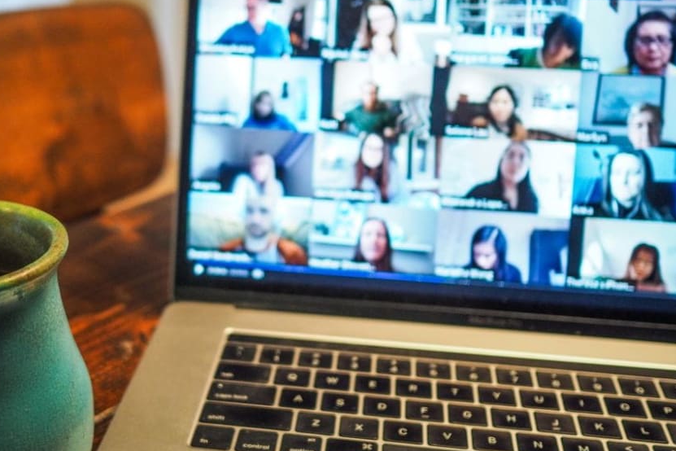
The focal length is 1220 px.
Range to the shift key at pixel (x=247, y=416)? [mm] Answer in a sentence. Seen from the camera, the shift key at pixel (x=247, y=416) lies at a depth of 528 millimeters.
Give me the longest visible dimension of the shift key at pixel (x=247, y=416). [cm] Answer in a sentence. Physically, the shift key at pixel (x=247, y=416) is about 3.9 centimeters in length.
